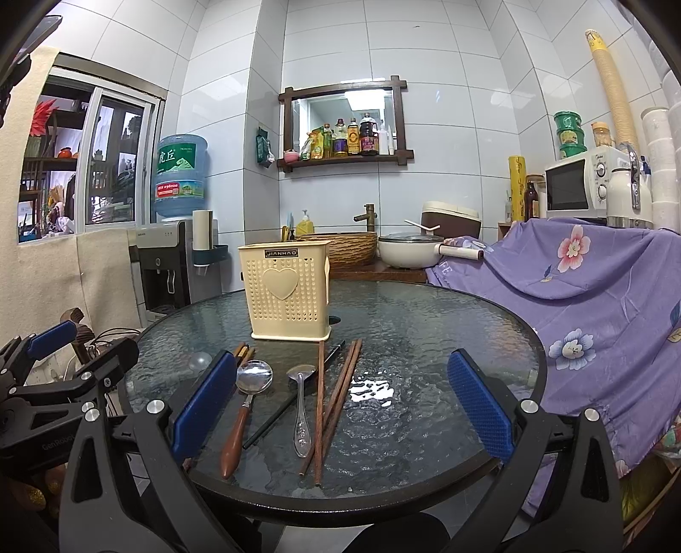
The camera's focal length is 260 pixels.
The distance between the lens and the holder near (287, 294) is 40 centimetres.
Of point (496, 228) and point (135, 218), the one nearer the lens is point (135, 218).
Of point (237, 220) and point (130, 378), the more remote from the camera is point (237, 220).
